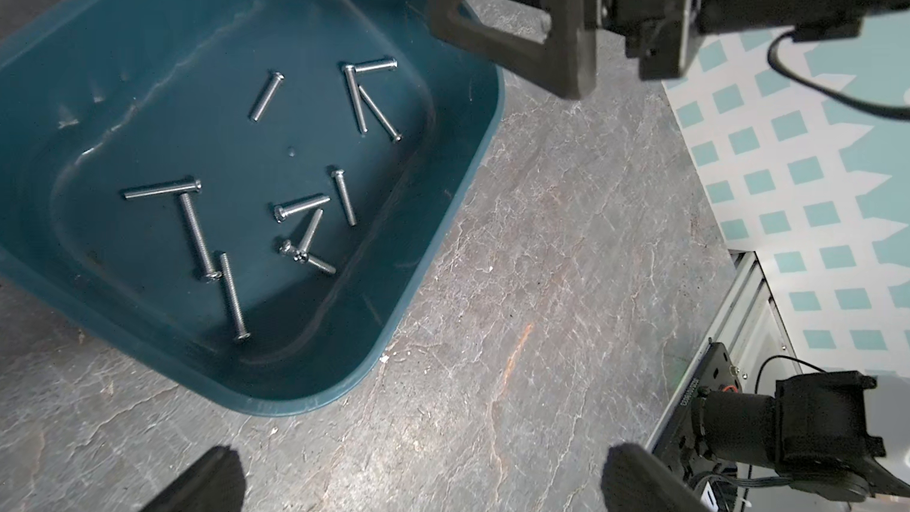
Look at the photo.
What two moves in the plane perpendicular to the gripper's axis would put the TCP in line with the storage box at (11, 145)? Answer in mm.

143 millimetres to the left, 54 millimetres up.

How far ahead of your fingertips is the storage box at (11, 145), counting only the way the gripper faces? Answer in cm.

7.8 centimetres.

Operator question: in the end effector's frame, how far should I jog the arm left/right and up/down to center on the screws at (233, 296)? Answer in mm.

92 millimetres to the left, 25 millimetres down.

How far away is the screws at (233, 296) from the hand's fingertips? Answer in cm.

14.3 centimetres.

